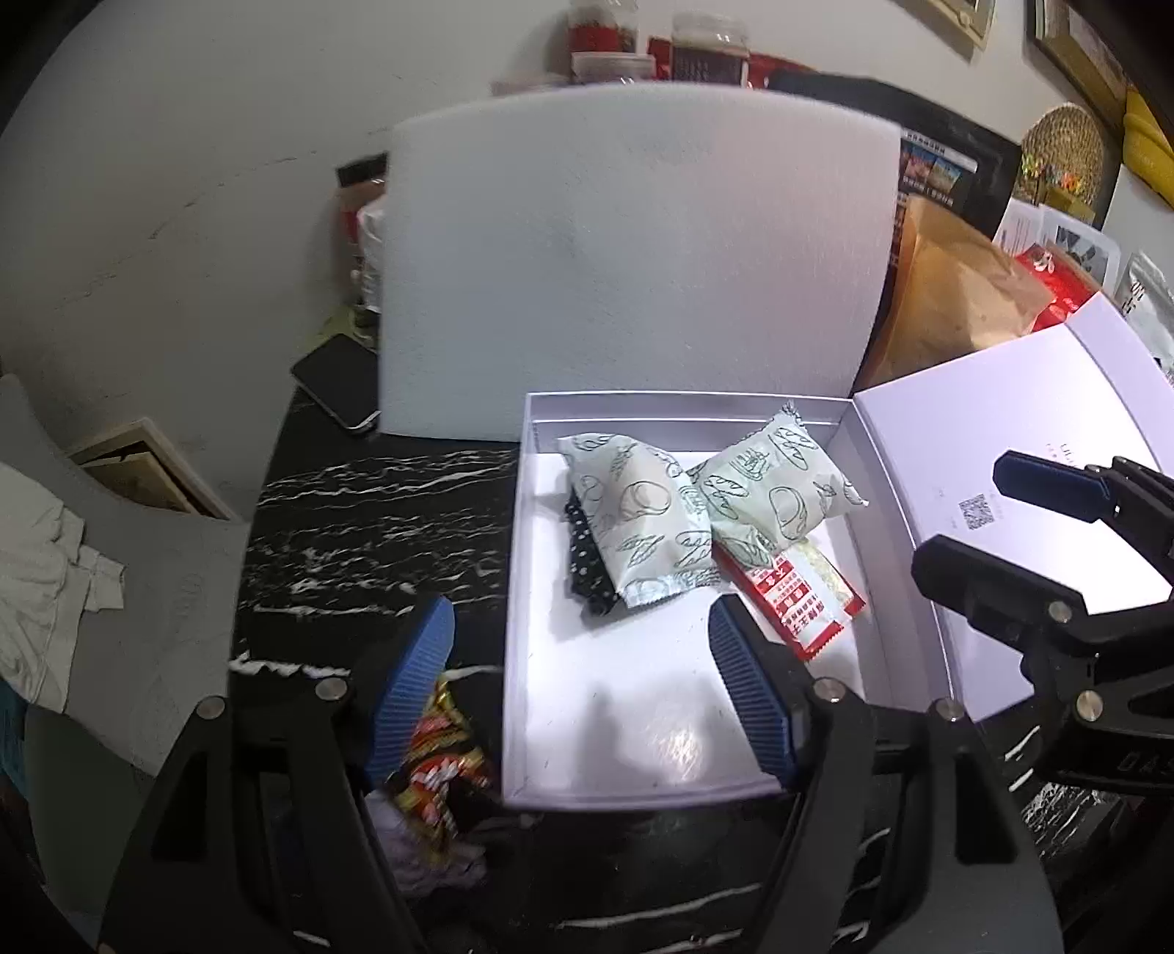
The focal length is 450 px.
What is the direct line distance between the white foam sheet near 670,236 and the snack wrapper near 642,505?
It's about 6.1 inches.
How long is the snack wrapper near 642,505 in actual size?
I'd guess 3.3 inches.
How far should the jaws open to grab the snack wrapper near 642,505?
2.4 inches, roughly.
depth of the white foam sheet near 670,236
About 9.2 inches.
